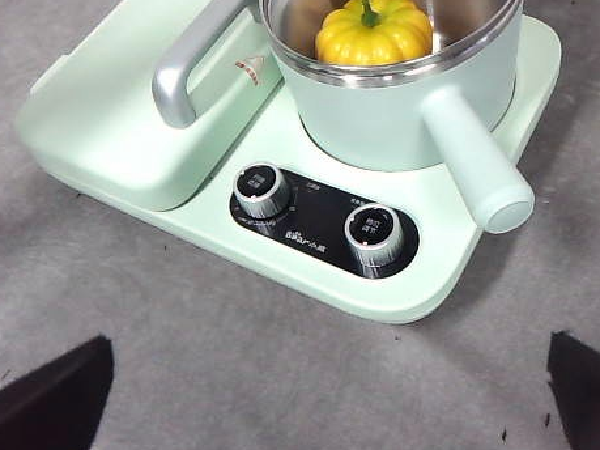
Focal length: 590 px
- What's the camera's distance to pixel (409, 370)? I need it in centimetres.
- About 36.5 cm.
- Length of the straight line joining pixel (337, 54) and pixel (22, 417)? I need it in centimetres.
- About 33.1 cm.
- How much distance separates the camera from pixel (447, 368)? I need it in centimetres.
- About 36.0 cm.
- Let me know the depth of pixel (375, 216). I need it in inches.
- About 13.6 in.
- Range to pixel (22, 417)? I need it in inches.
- About 3.8 in.
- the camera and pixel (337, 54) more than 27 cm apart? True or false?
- True.
